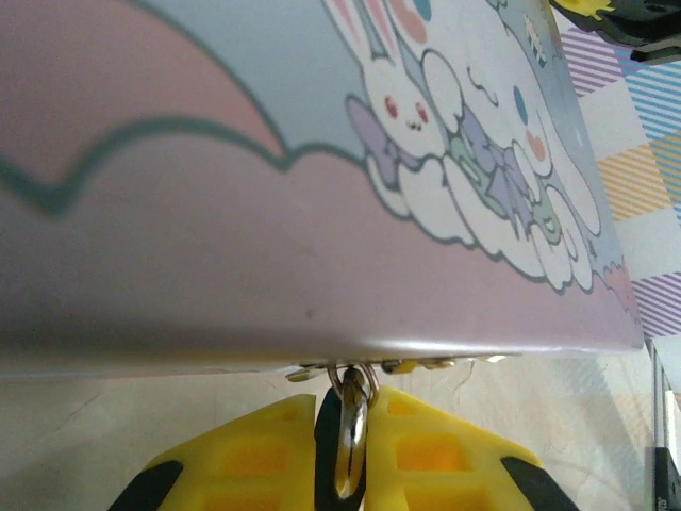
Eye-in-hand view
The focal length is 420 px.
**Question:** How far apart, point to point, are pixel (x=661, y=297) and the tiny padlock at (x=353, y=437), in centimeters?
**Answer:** Somewhere around 66.9 centimeters.

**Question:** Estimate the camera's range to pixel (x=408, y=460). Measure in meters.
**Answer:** 0.072 meters.

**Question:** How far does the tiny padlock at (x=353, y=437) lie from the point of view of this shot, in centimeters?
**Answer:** Estimated at 7.1 centimeters.

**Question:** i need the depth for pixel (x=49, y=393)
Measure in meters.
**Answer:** Estimated at 0.075 meters.

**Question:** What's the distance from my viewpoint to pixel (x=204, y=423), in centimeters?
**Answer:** 9.5 centimeters.

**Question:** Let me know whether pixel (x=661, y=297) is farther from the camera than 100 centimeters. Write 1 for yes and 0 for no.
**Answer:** 0

